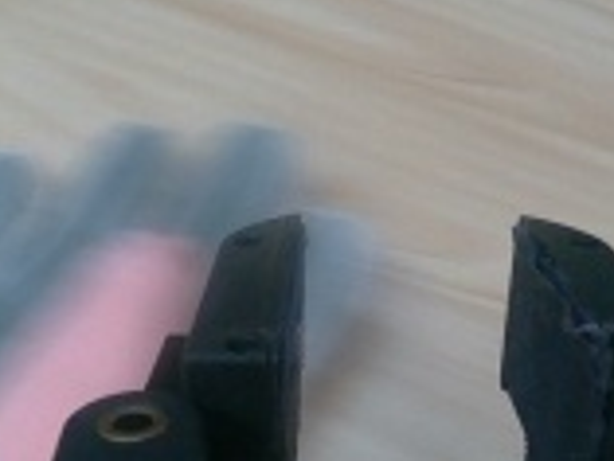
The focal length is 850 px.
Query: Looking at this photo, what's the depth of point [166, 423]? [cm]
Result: approx. 7.2 centimetres
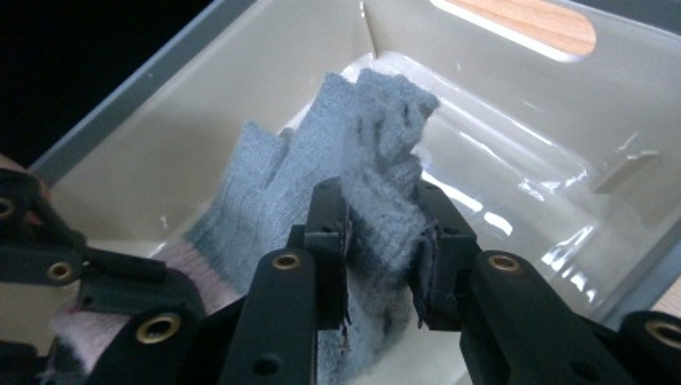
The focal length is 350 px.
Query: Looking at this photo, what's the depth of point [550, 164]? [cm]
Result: approx. 17.4 centimetres
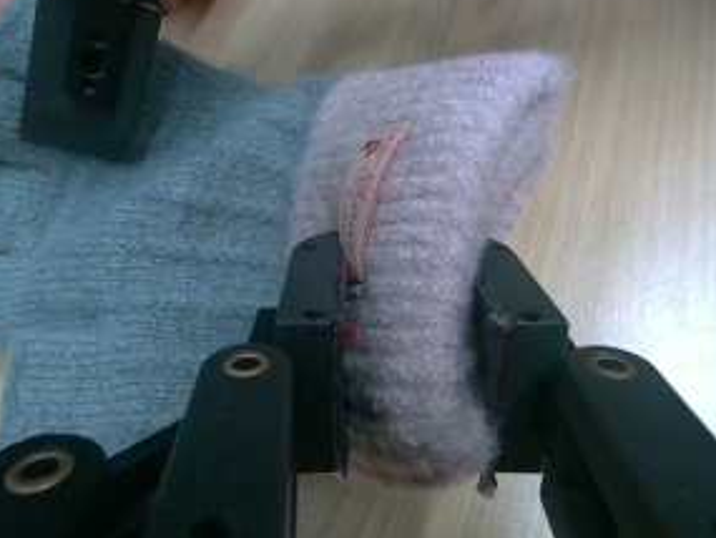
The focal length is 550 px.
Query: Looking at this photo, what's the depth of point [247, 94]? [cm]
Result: approx. 15.7 centimetres
